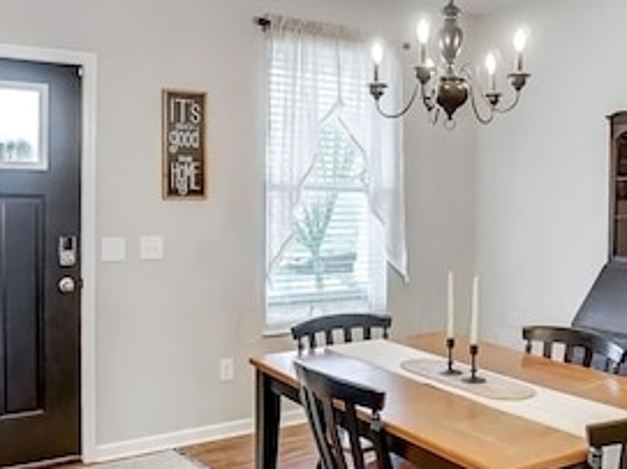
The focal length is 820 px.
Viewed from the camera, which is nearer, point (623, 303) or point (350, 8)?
point (623, 303)

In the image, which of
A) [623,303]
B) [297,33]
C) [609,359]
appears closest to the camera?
[609,359]

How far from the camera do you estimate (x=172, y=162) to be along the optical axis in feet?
14.8

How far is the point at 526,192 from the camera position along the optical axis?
17.1ft

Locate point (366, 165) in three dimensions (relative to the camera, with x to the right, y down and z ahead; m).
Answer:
(0.34, -0.42, 5.11)

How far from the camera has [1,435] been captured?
4.09 meters

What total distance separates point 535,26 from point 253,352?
2661mm

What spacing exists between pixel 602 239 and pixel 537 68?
3.88 feet

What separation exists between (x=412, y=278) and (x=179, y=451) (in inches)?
76.2

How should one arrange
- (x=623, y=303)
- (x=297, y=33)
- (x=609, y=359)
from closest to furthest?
1. (x=609, y=359)
2. (x=623, y=303)
3. (x=297, y=33)

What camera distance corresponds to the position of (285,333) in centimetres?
487

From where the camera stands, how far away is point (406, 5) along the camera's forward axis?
207 inches

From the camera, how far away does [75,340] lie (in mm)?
4250

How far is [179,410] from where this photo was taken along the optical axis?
14.9 ft

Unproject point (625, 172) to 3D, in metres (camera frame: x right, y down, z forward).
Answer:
(1.67, -0.33, 4.30)

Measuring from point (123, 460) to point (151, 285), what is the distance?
94cm

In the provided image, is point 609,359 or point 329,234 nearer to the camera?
point 609,359

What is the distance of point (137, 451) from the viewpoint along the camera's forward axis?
14.4 ft

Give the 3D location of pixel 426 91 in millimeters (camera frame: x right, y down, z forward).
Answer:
(457, -561, 3297)

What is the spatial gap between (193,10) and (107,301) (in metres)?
1.61

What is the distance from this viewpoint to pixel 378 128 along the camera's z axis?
5.15 metres

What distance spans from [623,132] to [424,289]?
174 centimetres
